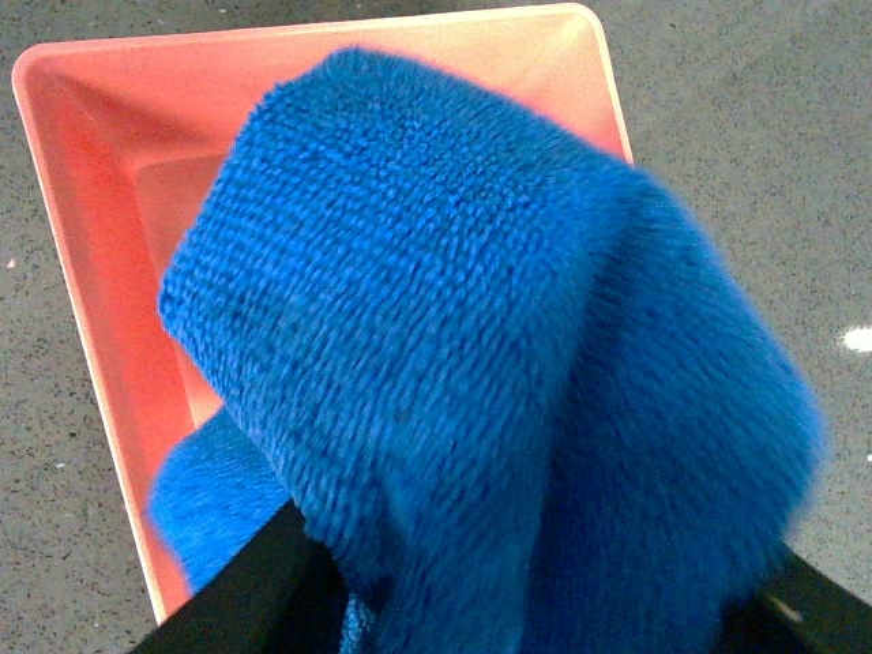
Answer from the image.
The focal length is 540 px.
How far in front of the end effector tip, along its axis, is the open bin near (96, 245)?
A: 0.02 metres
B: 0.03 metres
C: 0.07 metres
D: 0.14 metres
D: 0.14 metres
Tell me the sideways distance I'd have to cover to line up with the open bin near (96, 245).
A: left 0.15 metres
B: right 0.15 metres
A: left 0.15 metres
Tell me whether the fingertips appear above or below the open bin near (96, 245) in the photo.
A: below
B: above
A: below
